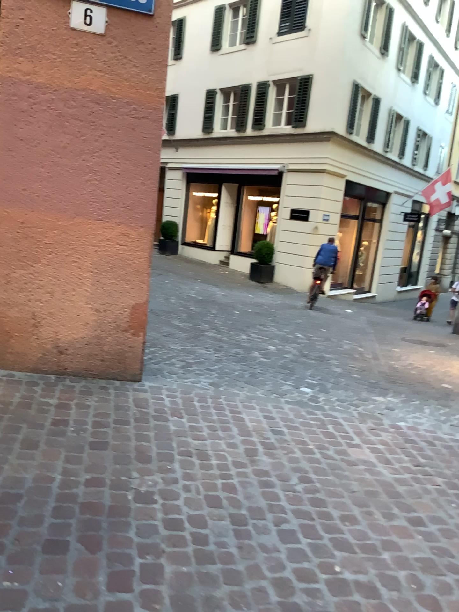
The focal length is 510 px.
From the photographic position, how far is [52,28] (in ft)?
9.77

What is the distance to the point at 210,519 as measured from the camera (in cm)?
209

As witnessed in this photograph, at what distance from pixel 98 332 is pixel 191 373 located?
87cm

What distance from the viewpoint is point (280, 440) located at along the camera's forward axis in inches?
117

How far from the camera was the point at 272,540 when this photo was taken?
6.63 feet

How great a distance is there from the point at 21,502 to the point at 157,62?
101 inches

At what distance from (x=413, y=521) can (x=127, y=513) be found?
51.1 inches

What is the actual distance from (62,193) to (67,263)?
0.44m

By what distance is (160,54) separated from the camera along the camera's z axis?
314cm

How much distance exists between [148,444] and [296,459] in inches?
31.6

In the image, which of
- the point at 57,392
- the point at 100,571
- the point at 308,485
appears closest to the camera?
the point at 100,571

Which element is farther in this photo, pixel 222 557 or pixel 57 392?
pixel 57 392

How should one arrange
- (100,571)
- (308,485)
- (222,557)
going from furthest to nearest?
1. (308,485)
2. (222,557)
3. (100,571)

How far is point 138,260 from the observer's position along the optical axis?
338cm

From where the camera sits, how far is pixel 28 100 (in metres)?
3.02

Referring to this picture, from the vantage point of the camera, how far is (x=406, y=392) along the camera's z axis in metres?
4.41

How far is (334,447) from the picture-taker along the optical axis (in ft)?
9.80

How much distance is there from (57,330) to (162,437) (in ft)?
3.63

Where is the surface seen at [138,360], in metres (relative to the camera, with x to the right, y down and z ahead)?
(-0.63, 0.43, 3.58)

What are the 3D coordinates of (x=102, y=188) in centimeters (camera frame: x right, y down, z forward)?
(-80, -71, 325)

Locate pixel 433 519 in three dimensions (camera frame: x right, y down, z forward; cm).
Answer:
(95, 102, 237)

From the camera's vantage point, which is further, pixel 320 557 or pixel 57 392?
pixel 57 392

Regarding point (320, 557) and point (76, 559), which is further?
point (320, 557)
